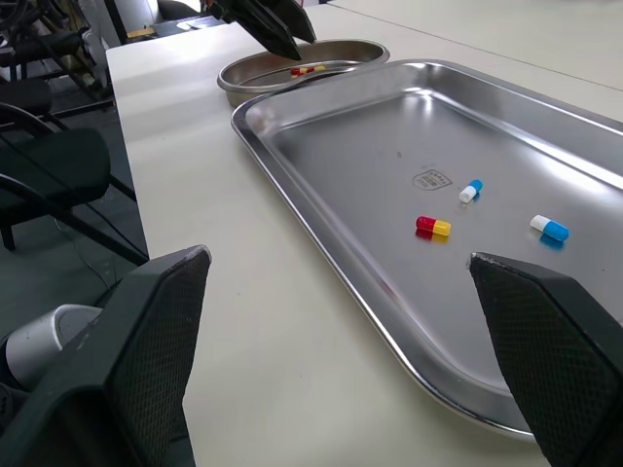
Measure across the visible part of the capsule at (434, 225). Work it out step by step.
Actual span ≈ 1.9 cm
Opposite edges: (415, 221), (449, 229)
Span in pixels = √((449 - 415)² + (229 - 221)²) = 35 px
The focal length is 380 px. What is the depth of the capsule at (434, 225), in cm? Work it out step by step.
Distance = focal length × actual span / span in pixels = 380 × 1.9 / 35 = 20.6 cm
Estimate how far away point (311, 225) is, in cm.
18.9
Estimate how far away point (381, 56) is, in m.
0.376
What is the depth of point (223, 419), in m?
0.145
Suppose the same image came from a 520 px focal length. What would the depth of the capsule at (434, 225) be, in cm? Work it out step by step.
Distance = focal length × actual span / span in pixels = 520 × 1.9 / 35 = 28.2 cm
